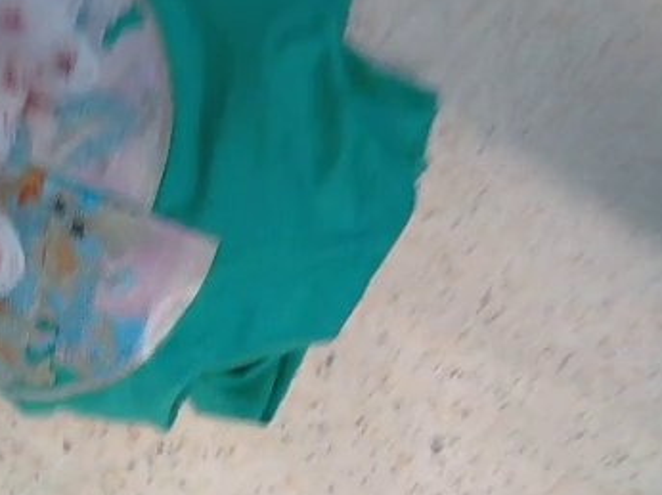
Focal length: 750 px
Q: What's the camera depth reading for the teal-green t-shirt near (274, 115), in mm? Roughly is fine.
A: 229 mm.
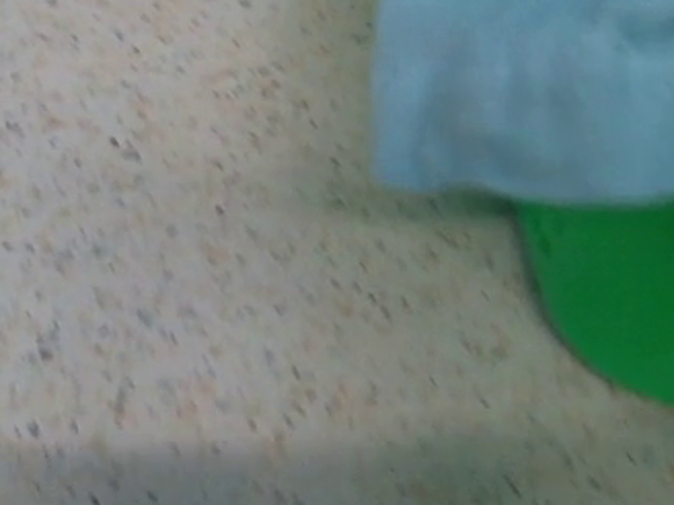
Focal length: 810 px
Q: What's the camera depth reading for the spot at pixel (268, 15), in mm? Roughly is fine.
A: 277 mm.
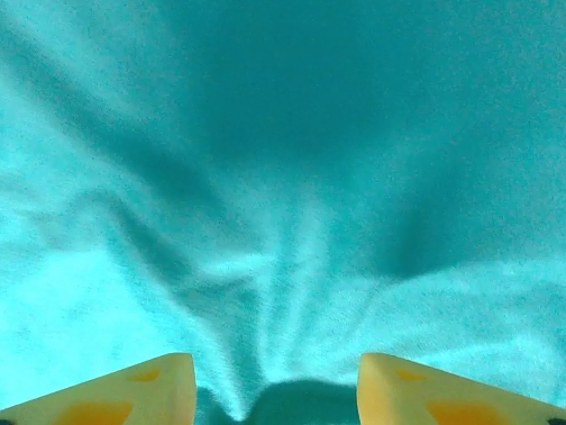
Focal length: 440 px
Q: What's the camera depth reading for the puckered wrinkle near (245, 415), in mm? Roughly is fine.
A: 133 mm.
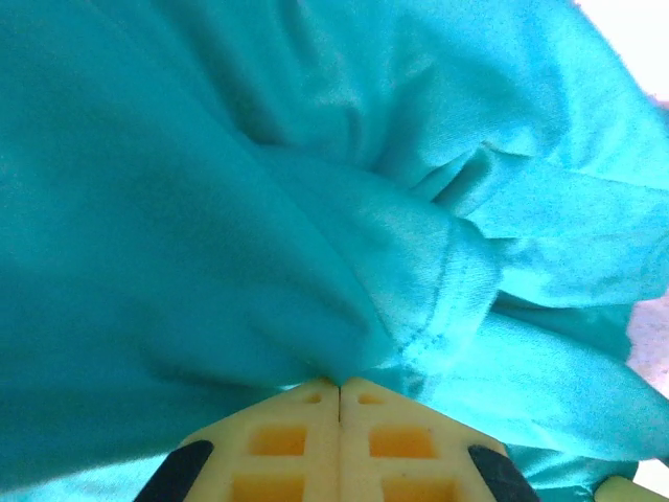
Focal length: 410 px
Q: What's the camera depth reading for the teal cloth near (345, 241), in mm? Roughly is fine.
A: 97 mm.
